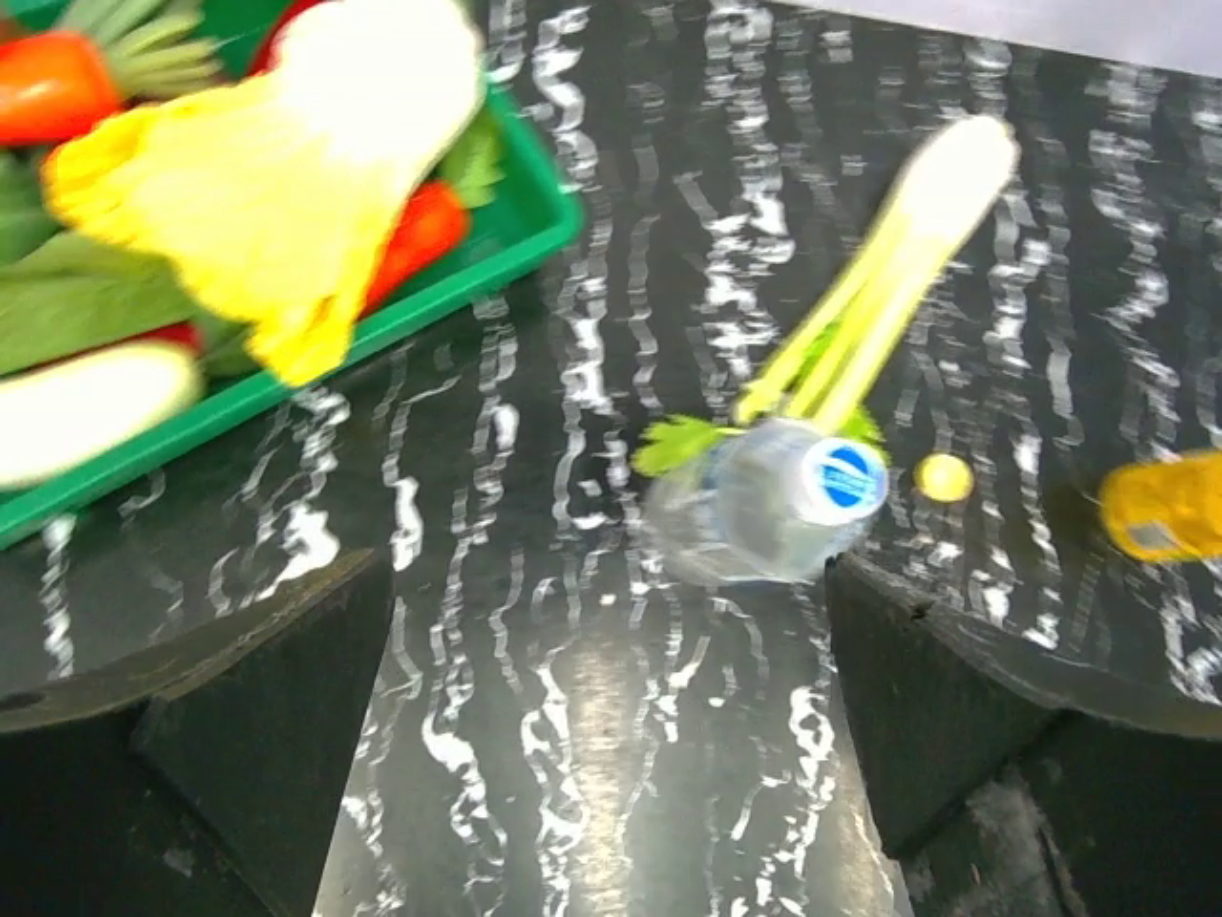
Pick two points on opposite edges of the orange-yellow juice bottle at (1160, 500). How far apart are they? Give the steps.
Real span ≈ 6.8 cm
Edges: (1160, 463), (1160, 560)
Span in the image = 560 − 463 = 97 px
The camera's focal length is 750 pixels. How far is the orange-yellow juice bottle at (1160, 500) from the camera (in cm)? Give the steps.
Depth = focal length × real span / span in the image = 750 × 6.8 / 97 = 52.6 cm
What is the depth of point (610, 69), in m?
0.517
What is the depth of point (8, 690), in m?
0.375
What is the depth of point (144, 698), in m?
0.073
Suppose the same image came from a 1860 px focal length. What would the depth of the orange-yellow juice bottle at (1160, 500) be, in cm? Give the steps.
Depth = focal length × real span / span in the image = 1860 × 6.8 / 97 = 130.4 cm
